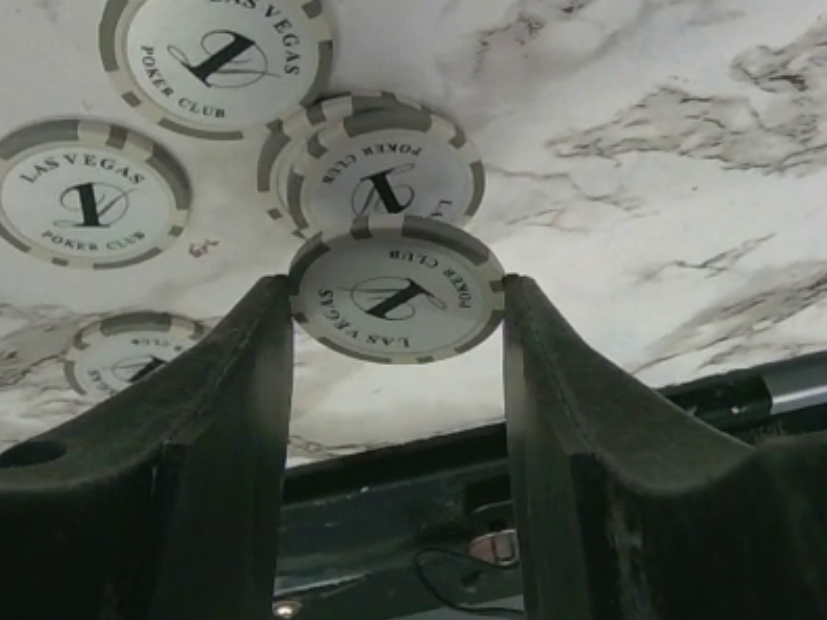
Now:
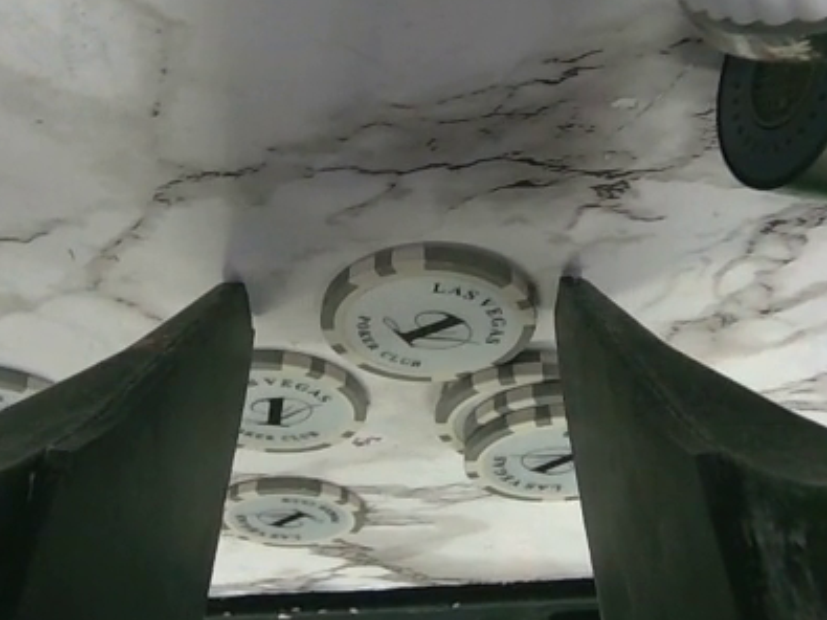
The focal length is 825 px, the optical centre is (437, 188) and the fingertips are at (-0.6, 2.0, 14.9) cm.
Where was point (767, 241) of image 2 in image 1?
out of view
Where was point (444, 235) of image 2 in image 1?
out of view
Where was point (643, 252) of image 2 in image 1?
out of view
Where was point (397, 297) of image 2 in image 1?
[173, 13]
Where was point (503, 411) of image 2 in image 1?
[320, 162]
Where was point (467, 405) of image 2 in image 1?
[284, 158]
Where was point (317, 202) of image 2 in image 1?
out of view
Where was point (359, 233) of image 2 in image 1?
out of view
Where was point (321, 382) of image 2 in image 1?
[126, 153]
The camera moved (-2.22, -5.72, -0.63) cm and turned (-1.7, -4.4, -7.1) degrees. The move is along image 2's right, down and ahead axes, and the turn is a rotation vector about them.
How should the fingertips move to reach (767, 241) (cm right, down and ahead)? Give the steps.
Match in image 1: out of view, so can't triangulate
Depth: about 14.1 cm
Right of the camera = (x - centre x) * depth / focal length = (767 - 437) * 14.1 / 825 = 5.6 cm
Down from the camera = (y - centre y) * depth / focal length = (241 - 188) * 14.1 / 825 = 0.9 cm
From the fingertips = (right, down, depth) - fingertips = (5.6, 0.9, 14.1) - (-0.6, 2.0, 14.9) = (6.2, -1.1, -0.8) cm
Between the fingers? no
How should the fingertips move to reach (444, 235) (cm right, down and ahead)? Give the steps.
Match in image 1: out of view, so can't triangulate
Depth: about 13.9 cm
Right of the camera = (x - centre x) * depth / focal length = (444 - 437) * 13.9 / 825 = 0.1 cm
Down from the camera = (y - centre y) * depth / focal length = (235 - 188) * 13.9 / 825 = 0.8 cm
From the fingertips = (right, down, depth) - fingertips = (0.1, 0.8, 13.9) - (-0.6, 2.0, 14.9) = (0.7, -1.2, -1.0) cm
Between the fingers? maybe
